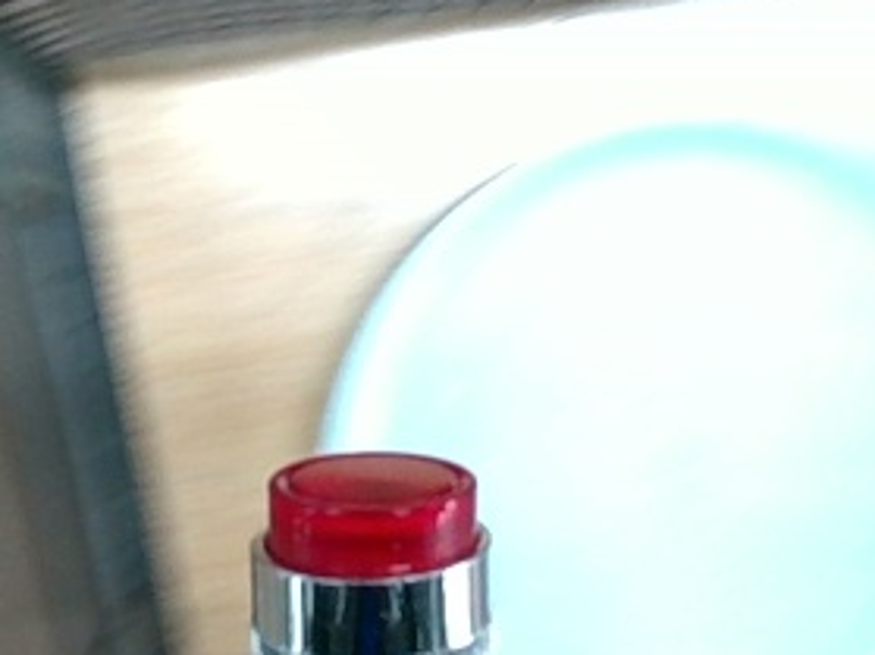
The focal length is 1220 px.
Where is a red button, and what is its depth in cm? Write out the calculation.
Pixel: (349, 515)
Edges: (271, 517), (475, 517)
Size in the image = 475 - 271 = 204 px
True size ≈ 2.3 cm
Depth = focal length * true size / size in the image = 1220 * 2.3 / 204 = 13.8 cm
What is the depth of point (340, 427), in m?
0.29
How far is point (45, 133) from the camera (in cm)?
27.5
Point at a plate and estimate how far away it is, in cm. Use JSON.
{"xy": [726, 358], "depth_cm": 32.2}
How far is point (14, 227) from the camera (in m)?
0.25
